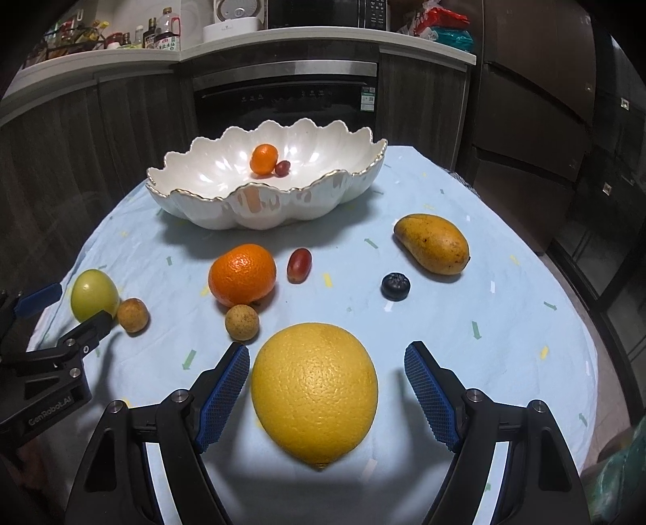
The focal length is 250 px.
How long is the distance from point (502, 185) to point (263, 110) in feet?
2.879

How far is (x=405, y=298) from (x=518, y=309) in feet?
0.330

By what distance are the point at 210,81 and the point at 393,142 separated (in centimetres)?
64.7

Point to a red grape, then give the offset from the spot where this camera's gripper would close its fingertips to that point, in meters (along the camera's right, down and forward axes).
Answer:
[299,265], offset (-0.021, -0.046, 0.055)

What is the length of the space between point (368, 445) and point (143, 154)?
70.8cm

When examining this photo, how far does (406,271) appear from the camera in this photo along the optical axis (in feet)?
0.633

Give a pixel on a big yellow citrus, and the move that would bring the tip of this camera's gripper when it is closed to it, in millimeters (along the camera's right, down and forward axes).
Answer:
(315,392), offset (-5, 3, -49)

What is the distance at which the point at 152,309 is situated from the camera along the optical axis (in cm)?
16.1

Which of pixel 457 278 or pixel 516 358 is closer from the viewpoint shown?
pixel 516 358

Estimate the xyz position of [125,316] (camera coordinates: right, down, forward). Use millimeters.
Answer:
(-142, 27, 132)

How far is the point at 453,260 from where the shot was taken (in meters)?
0.167

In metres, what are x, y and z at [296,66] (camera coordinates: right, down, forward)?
(-0.089, -0.631, 0.543)

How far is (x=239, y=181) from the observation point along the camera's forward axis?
1.023 ft

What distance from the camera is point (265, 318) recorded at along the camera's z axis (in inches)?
6.34

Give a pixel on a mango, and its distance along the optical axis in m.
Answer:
[432, 243], 0.174 m

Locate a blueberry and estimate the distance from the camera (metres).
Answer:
(396, 286), 0.169 metres

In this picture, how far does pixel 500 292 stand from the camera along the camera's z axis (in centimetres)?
17.2

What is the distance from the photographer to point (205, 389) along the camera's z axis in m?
0.076

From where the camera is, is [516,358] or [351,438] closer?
[351,438]

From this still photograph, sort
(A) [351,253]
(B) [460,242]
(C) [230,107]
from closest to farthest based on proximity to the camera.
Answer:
(B) [460,242] < (A) [351,253] < (C) [230,107]

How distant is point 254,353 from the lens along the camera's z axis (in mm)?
141
